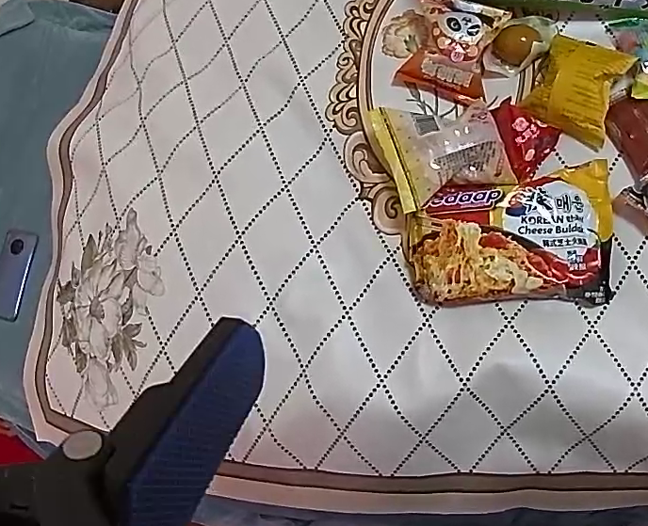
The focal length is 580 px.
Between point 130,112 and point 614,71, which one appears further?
point 130,112

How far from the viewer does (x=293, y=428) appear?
0.356m

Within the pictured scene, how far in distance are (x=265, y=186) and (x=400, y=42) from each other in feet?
0.496

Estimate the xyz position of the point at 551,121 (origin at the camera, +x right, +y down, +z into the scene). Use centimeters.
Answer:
(15.3, -9.5, 35.8)

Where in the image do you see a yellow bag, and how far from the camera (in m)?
(574, 87), 0.347 m

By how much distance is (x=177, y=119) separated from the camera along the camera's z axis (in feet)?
1.510

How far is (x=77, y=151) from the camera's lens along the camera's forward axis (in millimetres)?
494

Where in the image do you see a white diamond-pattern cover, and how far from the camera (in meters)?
[230, 98], 0.451 meters

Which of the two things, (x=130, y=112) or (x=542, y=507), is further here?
(x=130, y=112)

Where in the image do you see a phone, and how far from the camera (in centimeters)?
(13, 274), 69.4 centimeters

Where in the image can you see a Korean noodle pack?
[515,243]

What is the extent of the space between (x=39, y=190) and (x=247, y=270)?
0.528 meters

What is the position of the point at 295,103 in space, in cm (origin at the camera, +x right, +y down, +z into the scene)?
(-2.5, -12.0, 43.3)

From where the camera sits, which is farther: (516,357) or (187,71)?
(187,71)

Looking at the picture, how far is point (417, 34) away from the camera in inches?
16.28

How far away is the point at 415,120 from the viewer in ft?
1.247

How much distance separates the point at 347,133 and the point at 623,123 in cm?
19.8

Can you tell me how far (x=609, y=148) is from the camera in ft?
1.140

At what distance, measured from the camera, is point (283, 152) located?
1.390 ft

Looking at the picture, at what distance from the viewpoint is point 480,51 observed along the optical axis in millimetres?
385

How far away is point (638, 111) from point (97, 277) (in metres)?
0.423
